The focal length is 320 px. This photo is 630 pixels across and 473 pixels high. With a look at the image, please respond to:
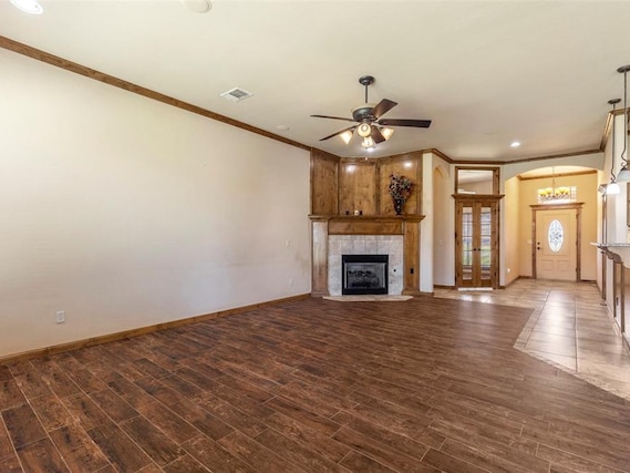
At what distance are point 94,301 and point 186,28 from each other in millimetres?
3065

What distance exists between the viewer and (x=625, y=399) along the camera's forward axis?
2541 mm

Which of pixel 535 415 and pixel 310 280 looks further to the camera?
pixel 310 280

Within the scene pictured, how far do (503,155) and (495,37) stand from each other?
5142 millimetres

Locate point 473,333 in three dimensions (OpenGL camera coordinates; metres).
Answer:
(2.04, -1.26, -4.17)

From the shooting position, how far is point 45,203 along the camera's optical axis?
320cm

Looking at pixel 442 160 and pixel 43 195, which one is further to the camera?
pixel 442 160

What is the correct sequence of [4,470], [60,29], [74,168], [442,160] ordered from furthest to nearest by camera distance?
[442,160] > [74,168] > [60,29] > [4,470]

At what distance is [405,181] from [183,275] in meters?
5.02

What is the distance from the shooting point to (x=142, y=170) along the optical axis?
13.0 feet

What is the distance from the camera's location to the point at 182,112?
14.4 ft

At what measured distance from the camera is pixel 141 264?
13.0ft

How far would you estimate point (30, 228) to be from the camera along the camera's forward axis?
3.11 metres

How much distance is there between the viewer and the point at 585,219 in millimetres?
9149

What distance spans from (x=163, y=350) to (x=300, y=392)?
1769 mm

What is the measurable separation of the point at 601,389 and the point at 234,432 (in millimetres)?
2966

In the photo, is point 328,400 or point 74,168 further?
point 74,168

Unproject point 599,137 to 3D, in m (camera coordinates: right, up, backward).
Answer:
(5.26, 1.82, -6.06)

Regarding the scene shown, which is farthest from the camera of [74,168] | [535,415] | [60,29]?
[74,168]

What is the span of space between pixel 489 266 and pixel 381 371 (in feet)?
20.4

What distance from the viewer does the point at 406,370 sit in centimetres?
301

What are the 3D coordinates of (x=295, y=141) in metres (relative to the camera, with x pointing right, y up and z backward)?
(-0.41, 1.88, -6.25)

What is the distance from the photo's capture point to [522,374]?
295cm
